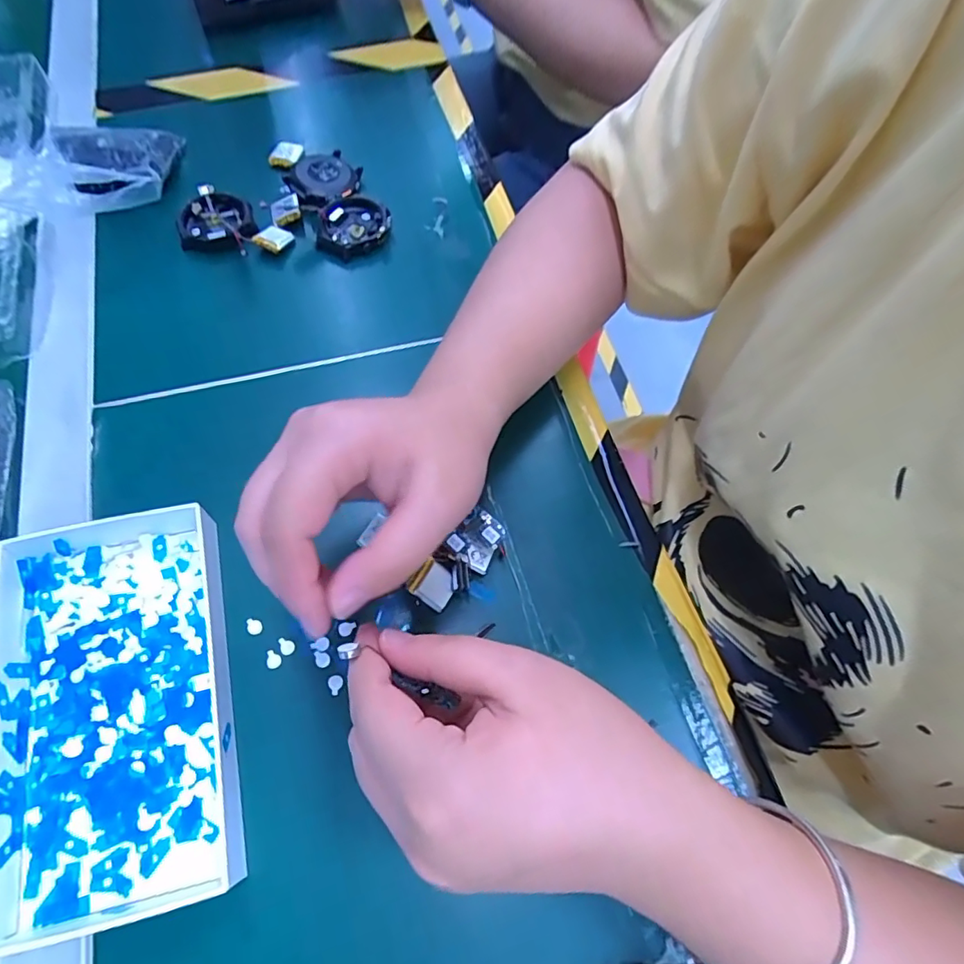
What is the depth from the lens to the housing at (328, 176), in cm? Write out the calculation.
Edges: (283, 178), (361, 178)
True size across the line of sight ≈ 5.7 cm
Apparent size = 361 − 283 = 78 px
Focal length ≈ 520 px
Distance = focal length × true size ÷ apparent size = 520 × 5.7 ÷ 78 = 38.0 cm
